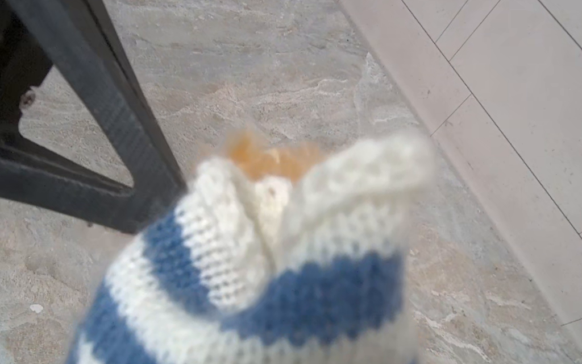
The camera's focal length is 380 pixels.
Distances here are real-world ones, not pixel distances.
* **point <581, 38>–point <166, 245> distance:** 59.5 cm
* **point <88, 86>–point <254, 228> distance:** 5.4 cm
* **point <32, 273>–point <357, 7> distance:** 66.4 cm
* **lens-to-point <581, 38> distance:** 50.9 cm
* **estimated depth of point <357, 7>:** 75.6 cm
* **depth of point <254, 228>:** 6.7 cm
